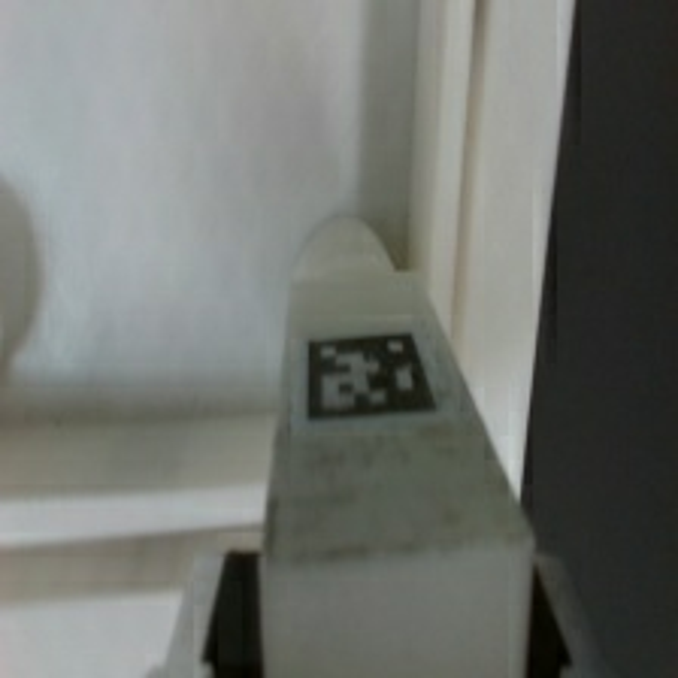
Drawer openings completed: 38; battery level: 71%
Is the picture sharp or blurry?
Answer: The picture is rather blurry and lacks fine detail.
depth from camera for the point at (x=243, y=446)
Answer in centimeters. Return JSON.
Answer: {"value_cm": 14.4}
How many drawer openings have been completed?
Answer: 38 drawer openings have been completed.
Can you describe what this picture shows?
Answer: A pale gripper finger with a black-and-white square marker on it reaches toward a whitish surface with cream-coloured raised edges, with a dark area on the right.
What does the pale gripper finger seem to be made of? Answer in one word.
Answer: Plastic
